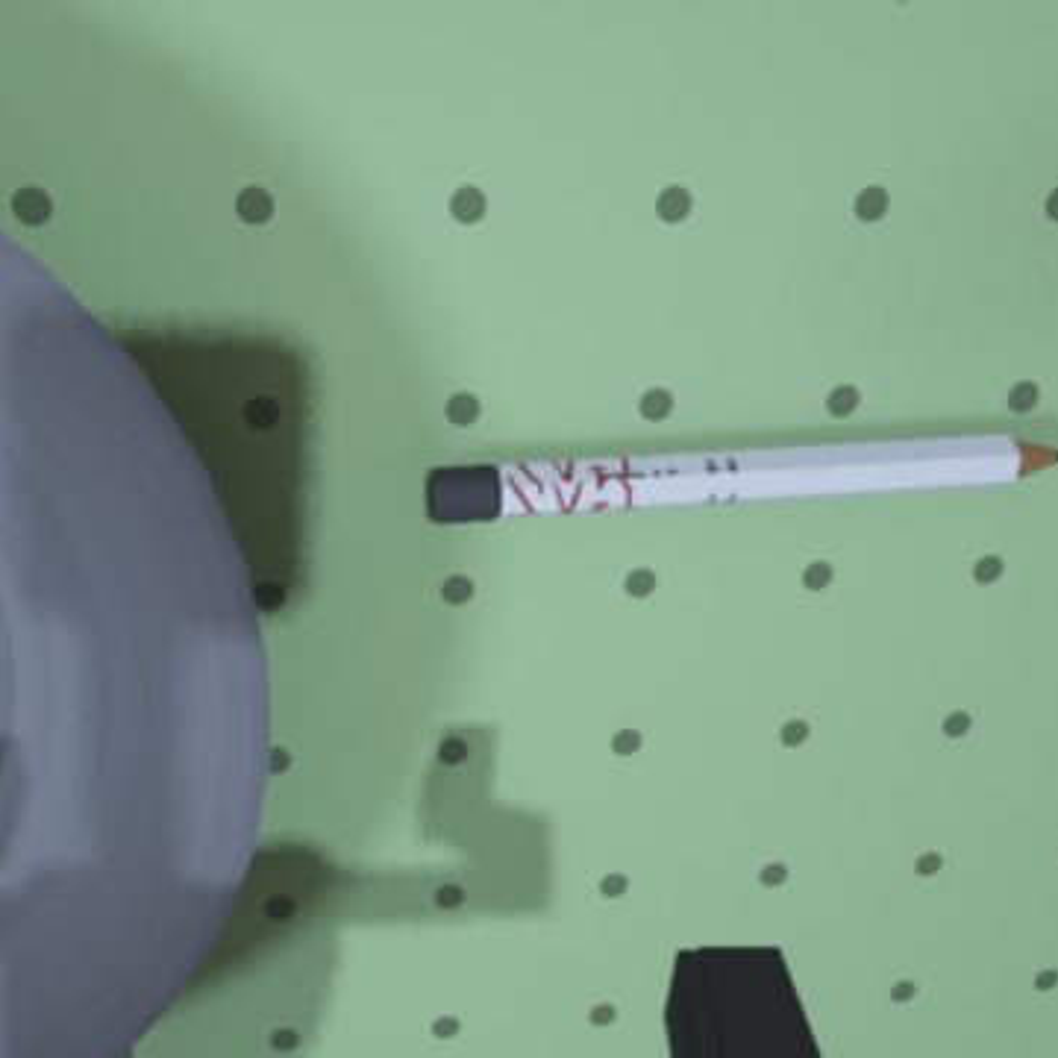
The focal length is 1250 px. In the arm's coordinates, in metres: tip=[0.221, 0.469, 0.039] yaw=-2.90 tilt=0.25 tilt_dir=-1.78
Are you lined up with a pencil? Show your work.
Pencil: at (730, 477)
Going straight down, the gripper lands at: (273, 547)
Gap right in the picture ≈ 0.071 m
Gap up in the picture ≈ 0.013 m
Picture right, in the arm's axes = (cos(yaw), sin(yaw)) = (cos(-2.90), sin(-2.90)) = (-0.971, -0.239)
Picture up, in the arm's axes = (-sin(yaw), cos(yaw)) = (0.239, -0.971)
Move = gap right × picture right + gap up × picture up = 0.071 × (-0.971, -0.239) + 0.013 × (0.239, -0.971) = (-0.066, -0.030) m
Target = tip + move = (0.221, 0.469) + (-0.066, -0.030) = (0.155, 0.439) m
Distance to move = √((-0.066)² + (-0.030)²) = 0.072 m
Lined up (within 0.02 m)? 0.072 ≥ 0.02, so no
